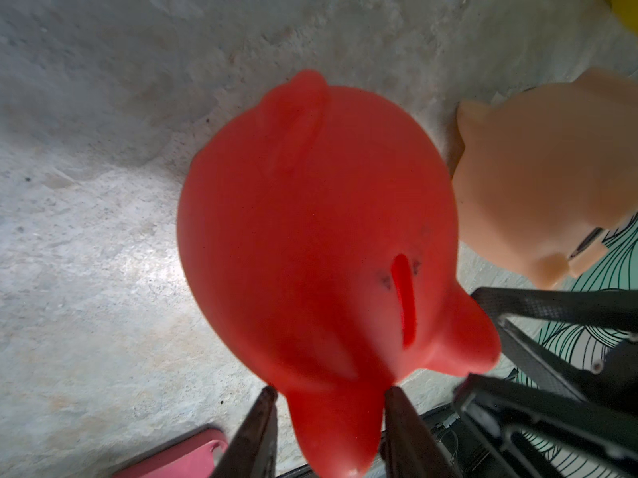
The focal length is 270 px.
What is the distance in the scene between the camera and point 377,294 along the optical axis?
80 millimetres

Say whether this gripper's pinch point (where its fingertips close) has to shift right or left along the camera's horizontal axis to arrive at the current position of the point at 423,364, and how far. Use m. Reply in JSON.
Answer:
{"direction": "right", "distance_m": 0.035}

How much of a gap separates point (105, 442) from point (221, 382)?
0.230 feet

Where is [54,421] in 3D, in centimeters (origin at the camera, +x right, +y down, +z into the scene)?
(-14.2, 9.2, 14.6)

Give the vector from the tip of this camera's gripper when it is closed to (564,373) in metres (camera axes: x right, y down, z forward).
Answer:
(0.106, 0.004, 0.020)

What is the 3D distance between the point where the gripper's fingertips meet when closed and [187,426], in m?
0.157

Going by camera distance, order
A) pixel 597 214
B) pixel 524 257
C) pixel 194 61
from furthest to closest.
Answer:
pixel 524 257 → pixel 597 214 → pixel 194 61

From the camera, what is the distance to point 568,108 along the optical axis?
0.460ft

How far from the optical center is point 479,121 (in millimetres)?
180

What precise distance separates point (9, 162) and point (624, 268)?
869 millimetres

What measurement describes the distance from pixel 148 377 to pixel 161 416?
3.6cm

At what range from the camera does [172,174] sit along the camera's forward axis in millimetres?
124

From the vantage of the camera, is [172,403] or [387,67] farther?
[172,403]

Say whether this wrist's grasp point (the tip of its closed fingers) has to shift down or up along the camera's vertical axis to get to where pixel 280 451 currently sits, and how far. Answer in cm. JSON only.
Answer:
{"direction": "down", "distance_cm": 14.8}

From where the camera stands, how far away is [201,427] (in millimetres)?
201

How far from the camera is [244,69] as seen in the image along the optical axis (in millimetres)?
120

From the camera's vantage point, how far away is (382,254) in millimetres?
79

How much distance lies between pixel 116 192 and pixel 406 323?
127 mm

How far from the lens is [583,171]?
0.133m

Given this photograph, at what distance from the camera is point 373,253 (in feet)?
0.258

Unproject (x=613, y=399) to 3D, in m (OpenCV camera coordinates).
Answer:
(0.124, 0.063, 0.107)

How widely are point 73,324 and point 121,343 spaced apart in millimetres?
24

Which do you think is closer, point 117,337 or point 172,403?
point 117,337

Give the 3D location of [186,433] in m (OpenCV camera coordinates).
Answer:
(-0.096, 0.133, 0.195)

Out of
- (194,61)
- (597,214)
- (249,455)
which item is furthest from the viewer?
(597,214)

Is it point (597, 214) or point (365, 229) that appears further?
point (597, 214)

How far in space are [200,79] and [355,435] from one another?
5.48 inches
